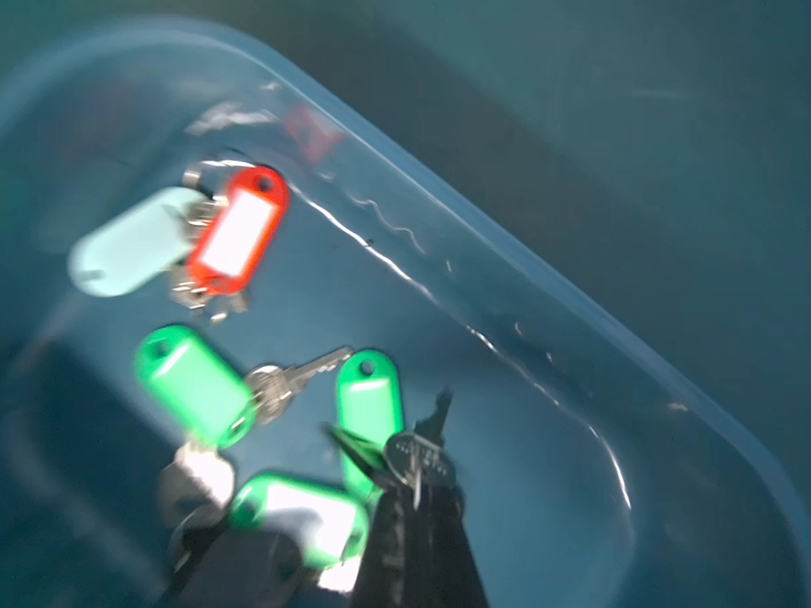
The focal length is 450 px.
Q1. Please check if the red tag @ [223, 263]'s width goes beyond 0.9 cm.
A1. yes

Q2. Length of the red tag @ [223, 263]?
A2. 5.0 cm

